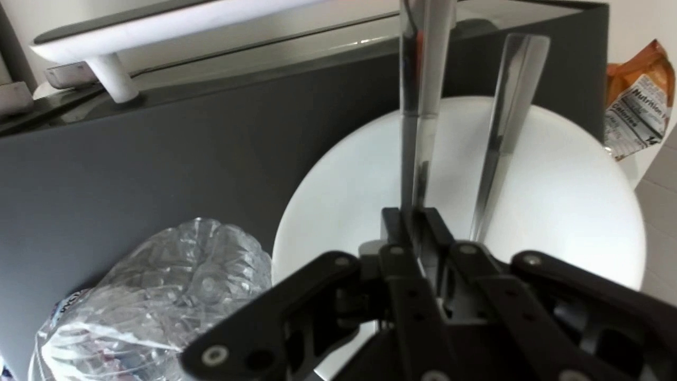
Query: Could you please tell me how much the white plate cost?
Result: Sorry, the photo can't show its price.
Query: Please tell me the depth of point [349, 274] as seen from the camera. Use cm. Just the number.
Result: 11.6
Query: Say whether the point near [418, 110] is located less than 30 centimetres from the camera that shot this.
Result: yes
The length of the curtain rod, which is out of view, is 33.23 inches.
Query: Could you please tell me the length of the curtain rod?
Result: The curtain rod is 33.23 inches long.
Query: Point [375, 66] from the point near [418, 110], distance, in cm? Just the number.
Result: 3.6
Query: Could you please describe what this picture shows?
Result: A black robotic gripper is positioned over a round white plate with shiny metal utensil-like pieces, with crumpled clear plastic to the left and an orange wrapper at the upper right, on a dark grey surface.
